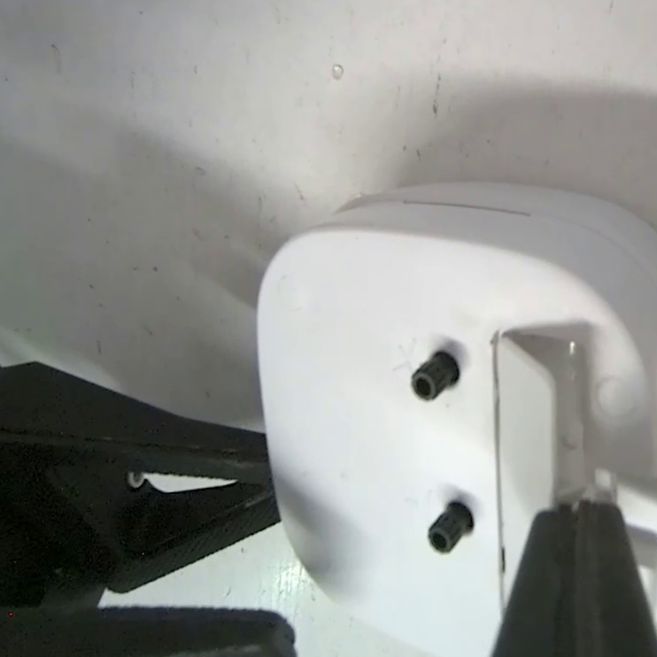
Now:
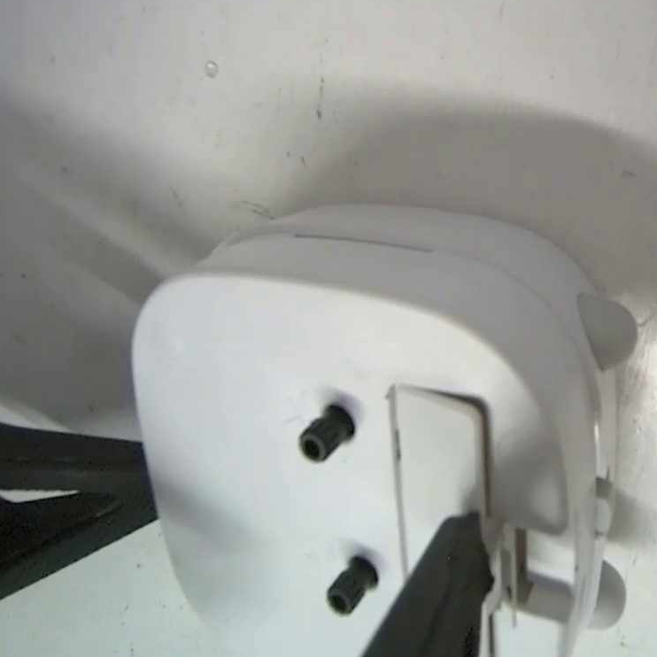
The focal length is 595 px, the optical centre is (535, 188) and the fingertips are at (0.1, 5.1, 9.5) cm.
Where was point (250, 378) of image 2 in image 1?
[364, 327]
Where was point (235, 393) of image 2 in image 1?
[350, 342]
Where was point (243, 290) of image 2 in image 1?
[363, 242]
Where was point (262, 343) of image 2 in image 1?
[377, 293]
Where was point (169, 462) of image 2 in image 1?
[285, 411]
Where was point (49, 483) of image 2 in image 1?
[212, 470]
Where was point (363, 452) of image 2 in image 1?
[466, 396]
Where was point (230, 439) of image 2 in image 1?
[343, 386]
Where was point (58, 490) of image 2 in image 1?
[216, 480]
